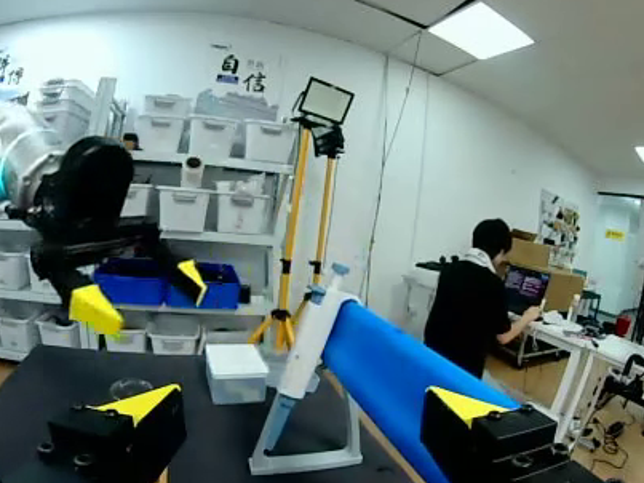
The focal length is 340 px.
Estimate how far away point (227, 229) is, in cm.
183.4
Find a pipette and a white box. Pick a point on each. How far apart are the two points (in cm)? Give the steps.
Pipette: at (296, 367), depth ≈ 32.9 cm
White box: at (237, 370), depth ≈ 57.9 cm
Offset in the image plane ≈ 13.8 cm
Depth offset = 57.9 - 32.9 = 25.0 cm
Straight-line distance = √(offset in the image plane² + depth offset²) = √(13.8² + 25.0²) = 28.6 cm
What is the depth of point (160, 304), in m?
1.738
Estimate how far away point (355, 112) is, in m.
2.458
